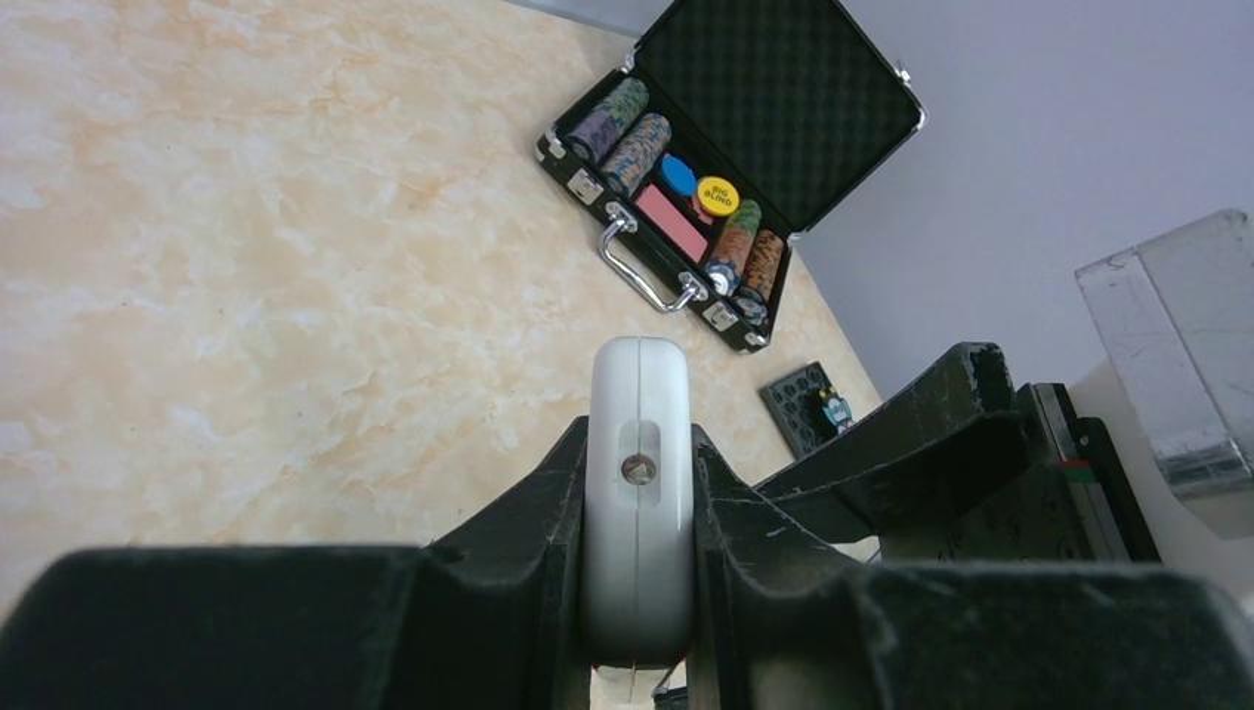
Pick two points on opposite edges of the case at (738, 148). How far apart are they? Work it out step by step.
Physical size ≈ 29.9 cm
Edges: (636, 47), (813, 223)
Size in the image = √((813 − 636)² + (223 − 47)²) = 250 px
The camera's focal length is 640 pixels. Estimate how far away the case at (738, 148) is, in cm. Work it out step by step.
Depth = focal length × physical size ÷ size in the image = 640 × 29.9 ÷ 250 = 76.5 cm
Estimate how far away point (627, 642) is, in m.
0.090
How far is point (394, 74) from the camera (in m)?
0.534
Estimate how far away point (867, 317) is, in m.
0.898
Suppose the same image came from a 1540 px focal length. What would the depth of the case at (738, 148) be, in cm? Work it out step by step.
Depth = focal length × physical size ÷ size in the image = 1540 × 29.9 ÷ 250 = 184.2 cm
